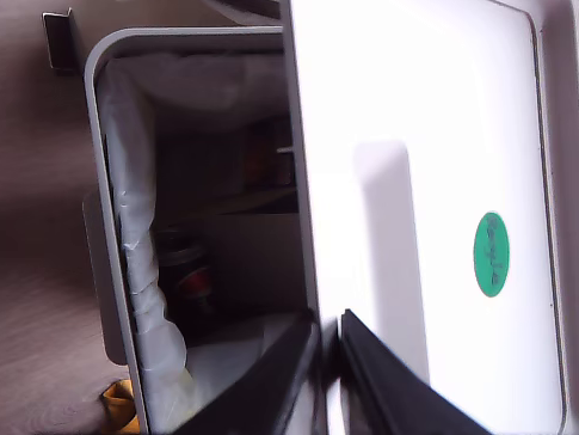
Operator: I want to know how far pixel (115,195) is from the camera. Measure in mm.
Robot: 274
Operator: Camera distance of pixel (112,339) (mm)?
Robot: 307
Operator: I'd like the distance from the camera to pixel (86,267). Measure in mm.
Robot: 909
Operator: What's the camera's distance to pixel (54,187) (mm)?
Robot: 885
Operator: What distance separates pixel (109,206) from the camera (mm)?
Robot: 271
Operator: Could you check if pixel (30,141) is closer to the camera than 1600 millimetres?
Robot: yes
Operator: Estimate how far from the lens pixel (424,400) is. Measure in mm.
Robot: 87
